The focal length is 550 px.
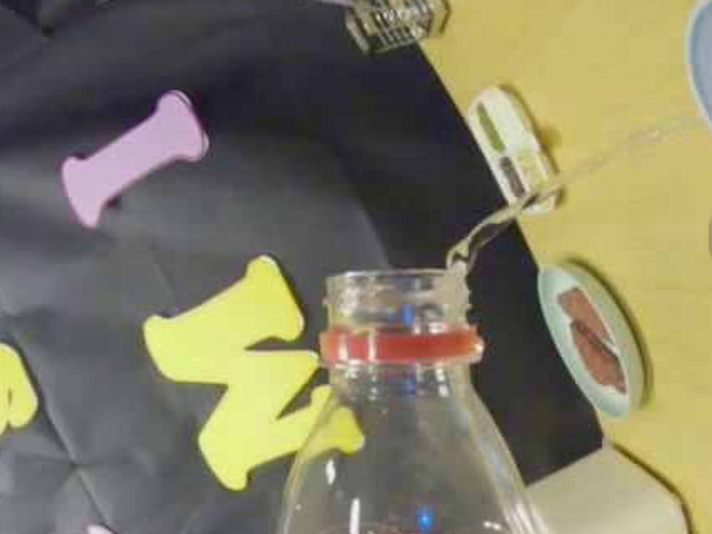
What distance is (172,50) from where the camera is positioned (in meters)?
0.901

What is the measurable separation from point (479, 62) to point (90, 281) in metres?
0.765

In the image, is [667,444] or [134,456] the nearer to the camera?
[667,444]

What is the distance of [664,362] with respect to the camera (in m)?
0.405

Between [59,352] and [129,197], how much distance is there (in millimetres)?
366

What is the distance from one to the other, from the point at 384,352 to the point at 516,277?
0.678m

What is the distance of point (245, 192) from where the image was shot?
85.4 centimetres

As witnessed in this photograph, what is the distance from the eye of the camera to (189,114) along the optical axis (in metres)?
0.885

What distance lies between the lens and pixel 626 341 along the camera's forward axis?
0.427 metres

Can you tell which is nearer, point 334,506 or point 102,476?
point 334,506

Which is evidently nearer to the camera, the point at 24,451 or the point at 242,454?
the point at 242,454

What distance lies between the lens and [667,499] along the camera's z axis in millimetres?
434

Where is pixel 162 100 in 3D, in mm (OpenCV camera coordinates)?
(-341, -355, 899)

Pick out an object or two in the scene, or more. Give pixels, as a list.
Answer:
- thin stream [516, 209]

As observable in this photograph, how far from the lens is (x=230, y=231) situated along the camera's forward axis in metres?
0.857

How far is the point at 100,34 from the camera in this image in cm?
93.5

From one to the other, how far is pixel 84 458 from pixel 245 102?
81.0cm

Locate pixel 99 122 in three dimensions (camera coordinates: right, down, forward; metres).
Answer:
(-0.479, -0.339, 0.928)
